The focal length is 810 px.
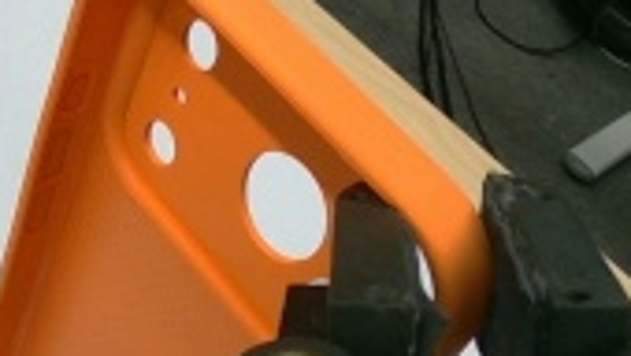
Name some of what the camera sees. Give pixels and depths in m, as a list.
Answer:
- orange phone case [146,268]: 0.123 m

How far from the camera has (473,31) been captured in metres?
1.713

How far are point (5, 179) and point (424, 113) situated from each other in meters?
0.246

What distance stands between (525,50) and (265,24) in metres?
1.710

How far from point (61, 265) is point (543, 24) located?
1791 mm

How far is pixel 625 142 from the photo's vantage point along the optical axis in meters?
1.532

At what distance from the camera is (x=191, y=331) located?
121 millimetres

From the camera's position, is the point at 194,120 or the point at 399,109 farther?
the point at 399,109

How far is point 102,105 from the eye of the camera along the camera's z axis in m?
0.116

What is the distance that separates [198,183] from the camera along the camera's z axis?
0.112 m

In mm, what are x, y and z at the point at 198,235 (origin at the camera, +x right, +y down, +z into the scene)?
(-16, 8, 115)

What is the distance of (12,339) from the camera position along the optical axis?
162mm

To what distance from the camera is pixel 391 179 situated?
0.084 m

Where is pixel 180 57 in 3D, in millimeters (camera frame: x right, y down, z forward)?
(-17, -15, 104)

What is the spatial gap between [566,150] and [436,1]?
17.85 inches

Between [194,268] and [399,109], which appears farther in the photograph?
[399,109]

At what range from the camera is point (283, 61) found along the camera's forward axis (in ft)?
0.294
